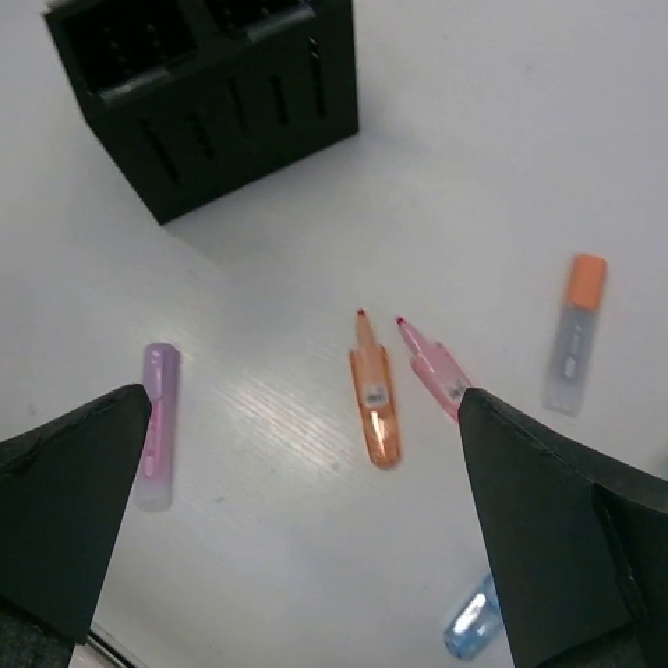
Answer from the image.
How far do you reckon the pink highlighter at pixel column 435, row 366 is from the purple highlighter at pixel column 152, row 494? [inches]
They're about 8.5 in apart.
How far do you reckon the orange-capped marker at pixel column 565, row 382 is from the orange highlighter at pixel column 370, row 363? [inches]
They're about 5.3 in apart.
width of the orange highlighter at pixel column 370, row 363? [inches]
Best guess: 0.9 in.
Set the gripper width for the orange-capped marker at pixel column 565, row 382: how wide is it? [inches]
Probably around 0.9 in.
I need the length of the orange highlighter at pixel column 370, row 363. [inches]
Probably 4.5 in.
